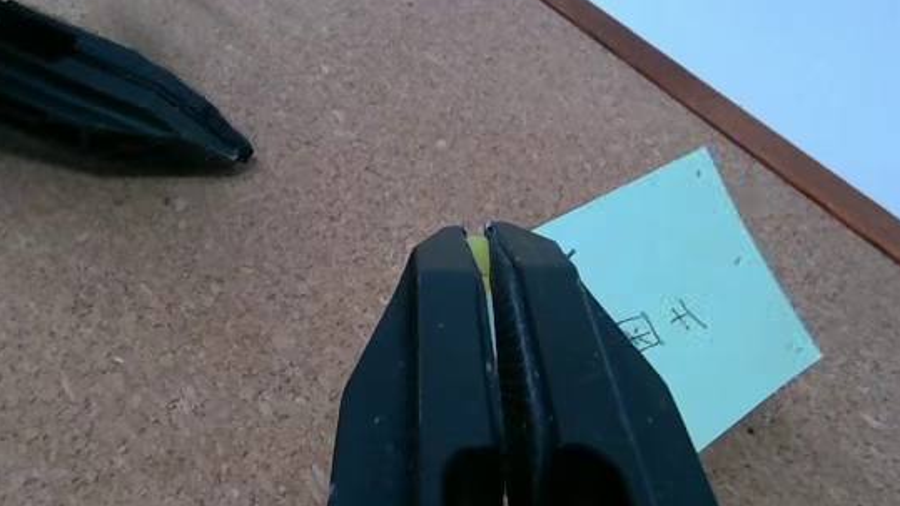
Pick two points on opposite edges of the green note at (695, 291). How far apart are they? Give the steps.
Real span ~ 5.5 cm
Opposite edges: (620, 188), (772, 395)
Span in the image = sqrt((772 - 620)**2 + (395 - 188)**2) = 257 px
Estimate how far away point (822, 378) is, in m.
0.184
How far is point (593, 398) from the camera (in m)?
0.063
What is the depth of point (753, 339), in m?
0.136
